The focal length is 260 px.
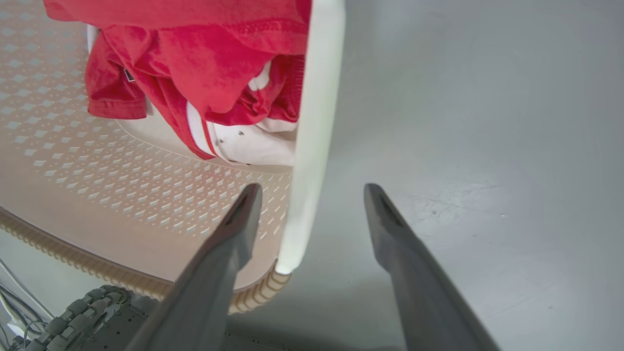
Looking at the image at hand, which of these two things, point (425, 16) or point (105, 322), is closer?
point (425, 16)

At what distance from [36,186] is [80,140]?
0.199 ft

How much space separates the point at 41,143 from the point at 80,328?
33.0cm

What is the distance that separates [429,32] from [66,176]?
1.092 ft

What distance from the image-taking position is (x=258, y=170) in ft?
0.855

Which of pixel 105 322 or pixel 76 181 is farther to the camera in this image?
pixel 105 322

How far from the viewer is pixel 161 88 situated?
20.5cm

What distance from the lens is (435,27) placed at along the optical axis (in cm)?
17.4

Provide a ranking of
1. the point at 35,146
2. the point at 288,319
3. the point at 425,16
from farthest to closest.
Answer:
the point at 288,319
the point at 35,146
the point at 425,16

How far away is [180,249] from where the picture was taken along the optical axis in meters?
0.197

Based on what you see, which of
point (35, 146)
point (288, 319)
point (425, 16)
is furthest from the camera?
point (288, 319)

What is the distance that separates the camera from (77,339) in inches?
14.89

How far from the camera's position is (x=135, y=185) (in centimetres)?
24.5

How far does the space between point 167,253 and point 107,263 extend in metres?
0.041

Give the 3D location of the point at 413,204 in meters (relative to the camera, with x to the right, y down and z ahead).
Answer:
(0.092, 0.027, 0.236)

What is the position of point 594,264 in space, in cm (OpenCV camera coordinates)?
(25.2, 8.0, 22.1)

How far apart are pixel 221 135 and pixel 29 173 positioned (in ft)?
0.580

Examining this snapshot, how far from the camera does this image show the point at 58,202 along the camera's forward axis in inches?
8.49

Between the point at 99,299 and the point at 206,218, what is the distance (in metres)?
0.376

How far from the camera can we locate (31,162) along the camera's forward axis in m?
0.223

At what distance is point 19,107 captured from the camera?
22.5cm

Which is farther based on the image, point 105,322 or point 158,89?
point 105,322

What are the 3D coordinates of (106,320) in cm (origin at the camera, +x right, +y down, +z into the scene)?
(-34.7, 24.5, 41.7)
